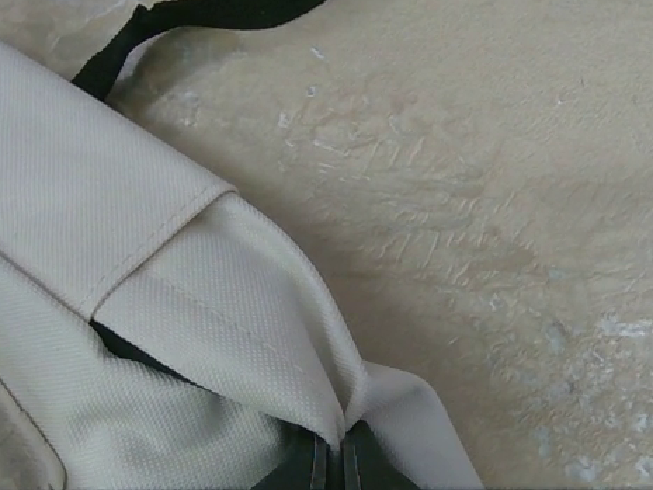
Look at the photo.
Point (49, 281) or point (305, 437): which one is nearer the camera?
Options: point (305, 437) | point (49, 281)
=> point (305, 437)
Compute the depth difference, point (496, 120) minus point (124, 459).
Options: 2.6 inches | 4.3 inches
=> 2.6 inches
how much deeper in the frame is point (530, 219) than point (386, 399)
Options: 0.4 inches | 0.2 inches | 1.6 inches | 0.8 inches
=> 1.6 inches
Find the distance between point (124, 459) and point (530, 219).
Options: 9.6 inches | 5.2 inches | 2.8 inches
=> 5.2 inches
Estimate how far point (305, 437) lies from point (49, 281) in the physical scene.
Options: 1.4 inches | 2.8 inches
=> 2.8 inches
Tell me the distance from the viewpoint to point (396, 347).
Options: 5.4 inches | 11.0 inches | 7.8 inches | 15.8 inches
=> 7.8 inches
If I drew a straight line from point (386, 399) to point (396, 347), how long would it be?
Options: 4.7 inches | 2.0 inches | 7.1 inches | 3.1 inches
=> 2.0 inches
